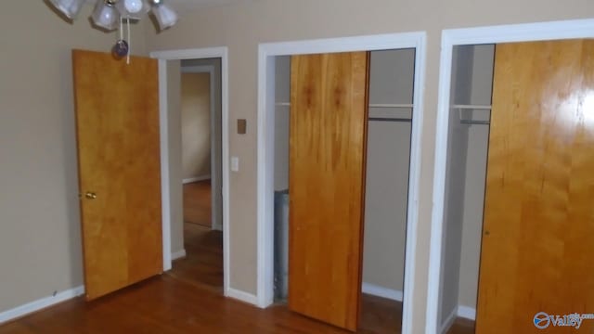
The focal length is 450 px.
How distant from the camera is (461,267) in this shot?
375 centimetres

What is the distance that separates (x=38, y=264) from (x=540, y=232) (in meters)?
3.76

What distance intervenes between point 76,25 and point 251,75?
1.57 m

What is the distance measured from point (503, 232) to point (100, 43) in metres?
3.59

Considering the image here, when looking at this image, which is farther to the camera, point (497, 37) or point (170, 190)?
point (170, 190)

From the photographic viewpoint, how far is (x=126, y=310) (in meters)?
3.76

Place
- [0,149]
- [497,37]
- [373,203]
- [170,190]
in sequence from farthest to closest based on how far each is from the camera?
[170,190], [373,203], [0,149], [497,37]

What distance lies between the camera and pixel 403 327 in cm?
317

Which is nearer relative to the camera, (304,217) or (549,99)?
(549,99)

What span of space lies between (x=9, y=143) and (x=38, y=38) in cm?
85

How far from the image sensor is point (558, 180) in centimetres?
270

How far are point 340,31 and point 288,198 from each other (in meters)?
1.47

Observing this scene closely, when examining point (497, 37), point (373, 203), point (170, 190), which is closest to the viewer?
point (497, 37)

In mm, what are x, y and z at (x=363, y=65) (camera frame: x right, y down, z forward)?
(464, -711, 3156)

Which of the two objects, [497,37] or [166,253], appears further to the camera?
[166,253]

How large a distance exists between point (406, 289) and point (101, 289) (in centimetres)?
259

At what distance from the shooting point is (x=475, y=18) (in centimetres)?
268

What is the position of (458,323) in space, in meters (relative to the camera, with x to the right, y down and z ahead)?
(1.30, 1.27, 3.65)

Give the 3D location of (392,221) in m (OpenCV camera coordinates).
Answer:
(0.84, 0.48, 4.00)

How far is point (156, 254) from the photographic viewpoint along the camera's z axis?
4.40m

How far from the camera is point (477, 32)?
269 cm

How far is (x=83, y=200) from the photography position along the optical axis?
374 centimetres

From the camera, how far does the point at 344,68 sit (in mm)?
3223
